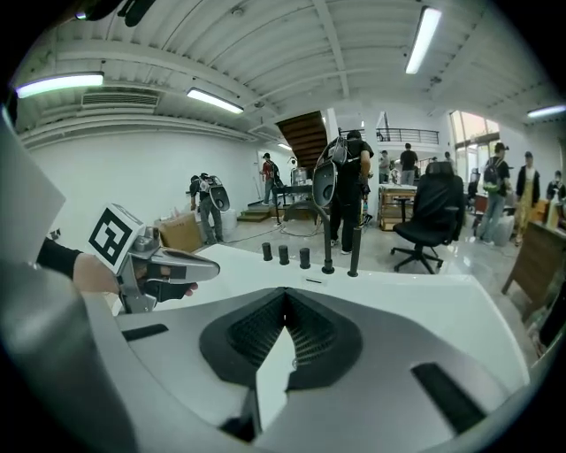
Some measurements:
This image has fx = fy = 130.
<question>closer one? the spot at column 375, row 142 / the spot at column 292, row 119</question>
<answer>spot at column 375, row 142</answer>
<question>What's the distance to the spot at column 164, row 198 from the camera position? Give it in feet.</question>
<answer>7.2</answer>
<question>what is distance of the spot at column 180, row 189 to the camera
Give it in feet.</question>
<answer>8.3</answer>
